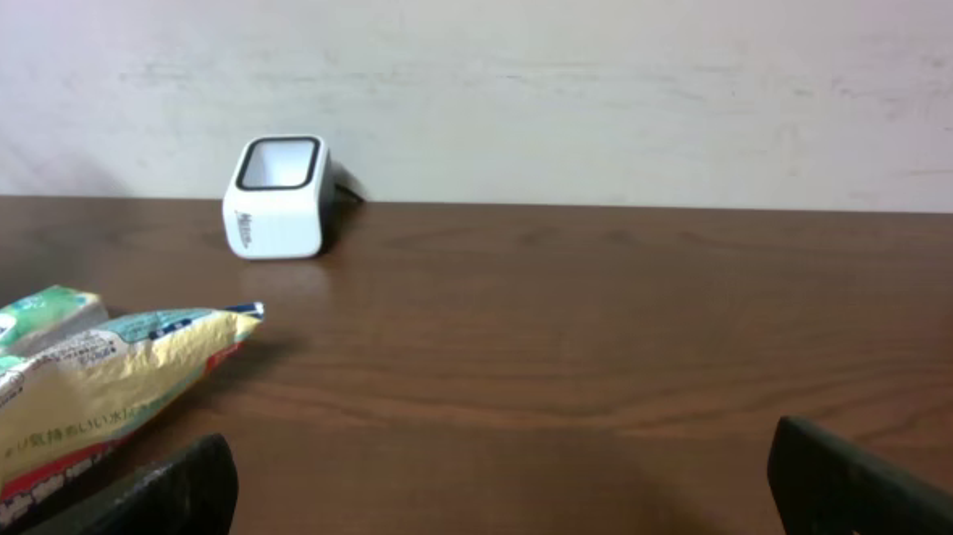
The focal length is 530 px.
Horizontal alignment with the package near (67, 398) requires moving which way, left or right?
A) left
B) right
A)
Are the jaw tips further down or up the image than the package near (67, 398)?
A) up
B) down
B)
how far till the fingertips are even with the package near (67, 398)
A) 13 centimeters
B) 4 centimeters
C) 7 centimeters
A)
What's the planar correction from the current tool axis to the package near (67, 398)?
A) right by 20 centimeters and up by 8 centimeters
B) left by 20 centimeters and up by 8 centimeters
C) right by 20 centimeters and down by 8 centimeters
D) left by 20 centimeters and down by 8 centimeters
D)
